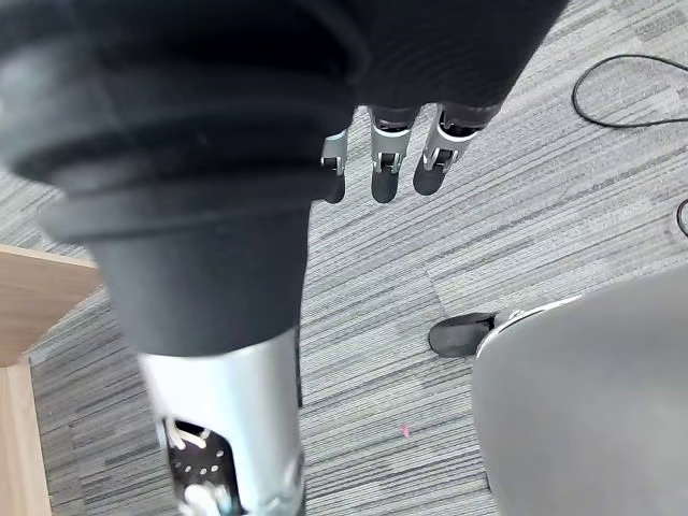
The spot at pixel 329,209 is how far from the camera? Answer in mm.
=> Approximately 691 mm.
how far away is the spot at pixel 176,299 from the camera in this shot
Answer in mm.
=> Approximately 46 mm.
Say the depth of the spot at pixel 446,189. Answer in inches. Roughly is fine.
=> Approximately 24 in.
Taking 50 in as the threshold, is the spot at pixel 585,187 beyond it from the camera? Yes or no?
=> No.
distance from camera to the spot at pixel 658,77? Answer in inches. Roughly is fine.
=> Approximately 21 in.
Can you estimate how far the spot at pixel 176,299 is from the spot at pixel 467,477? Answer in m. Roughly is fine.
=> Approximately 0.65 m.
